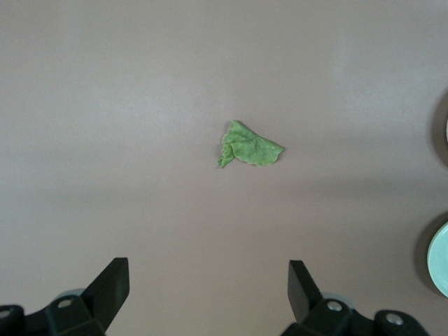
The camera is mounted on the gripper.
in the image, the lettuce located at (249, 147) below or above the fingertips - Above
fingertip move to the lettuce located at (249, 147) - Right 5.4 cm, up 7.6 cm, forward 36.0 cm
